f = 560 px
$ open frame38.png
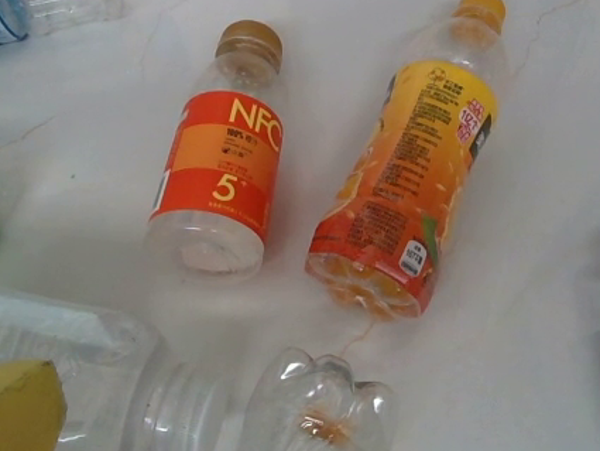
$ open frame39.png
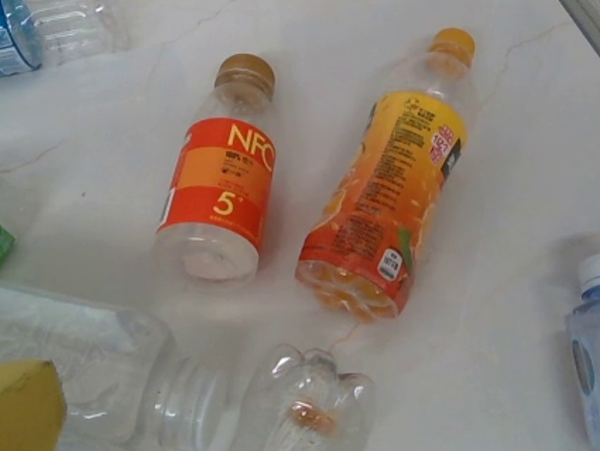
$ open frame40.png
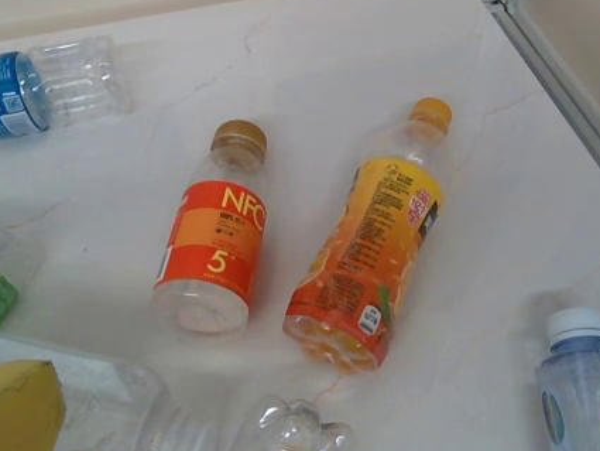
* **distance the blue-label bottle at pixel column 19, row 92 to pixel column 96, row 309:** 17.9 centimetres
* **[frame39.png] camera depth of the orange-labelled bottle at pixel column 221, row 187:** 30.3 centimetres
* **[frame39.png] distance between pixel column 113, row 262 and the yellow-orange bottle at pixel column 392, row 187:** 18.1 centimetres
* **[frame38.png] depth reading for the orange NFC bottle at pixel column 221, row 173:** 26.7 centimetres
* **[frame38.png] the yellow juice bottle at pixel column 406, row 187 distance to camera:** 25.6 centimetres
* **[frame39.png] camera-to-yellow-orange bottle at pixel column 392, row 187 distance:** 29.7 centimetres
